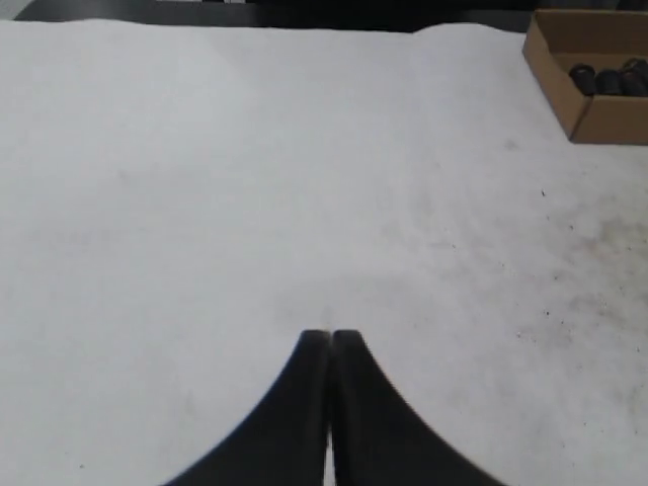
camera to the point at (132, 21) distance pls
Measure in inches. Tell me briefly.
I'd estimate 20.2 inches.
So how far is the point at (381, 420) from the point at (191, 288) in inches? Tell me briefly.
Roughly 8.5 inches in a straight line.
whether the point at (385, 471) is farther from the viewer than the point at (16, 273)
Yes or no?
no
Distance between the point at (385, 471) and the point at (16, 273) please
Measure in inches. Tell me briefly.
It's about 11.1 inches.
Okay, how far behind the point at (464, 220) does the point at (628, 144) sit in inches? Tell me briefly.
Estimated 2.5 inches.
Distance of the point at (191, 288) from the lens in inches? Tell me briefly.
That's 10.9 inches.
